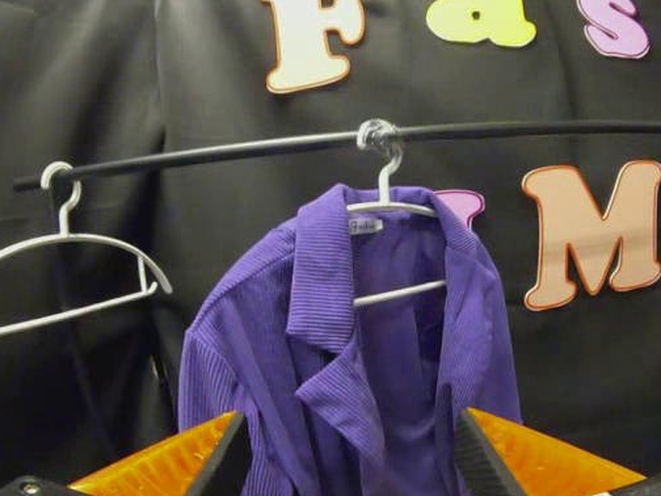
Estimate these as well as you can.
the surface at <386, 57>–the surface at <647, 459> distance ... 119 cm
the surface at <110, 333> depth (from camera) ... 64 cm
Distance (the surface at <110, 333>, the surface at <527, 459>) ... 70 cm
